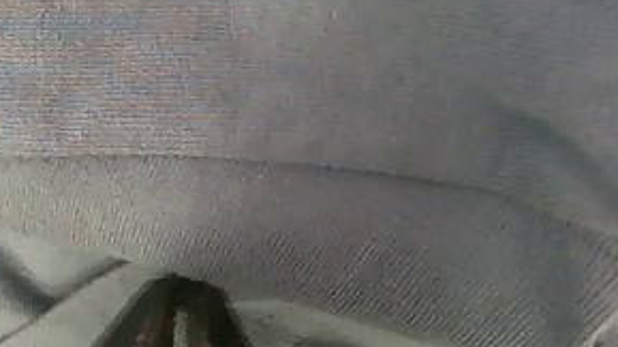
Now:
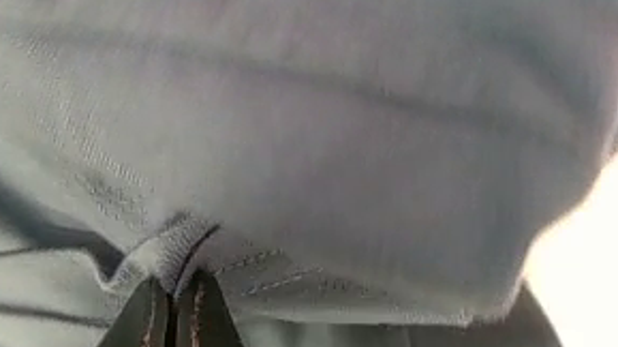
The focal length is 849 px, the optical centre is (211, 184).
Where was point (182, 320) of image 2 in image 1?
on the gripper
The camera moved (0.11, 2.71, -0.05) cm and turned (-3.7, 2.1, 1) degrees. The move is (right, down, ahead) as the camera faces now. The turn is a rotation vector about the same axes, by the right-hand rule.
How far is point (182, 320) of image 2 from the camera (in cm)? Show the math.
In image 1: it moves with the camera, so can't triangulate
Depth ≈ 12.1 cm
